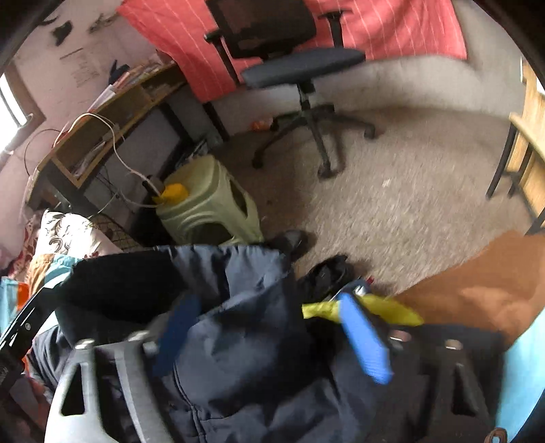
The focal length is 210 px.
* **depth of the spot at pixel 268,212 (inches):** 35
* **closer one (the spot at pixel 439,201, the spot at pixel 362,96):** spot at pixel 439,201
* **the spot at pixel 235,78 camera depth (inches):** 28
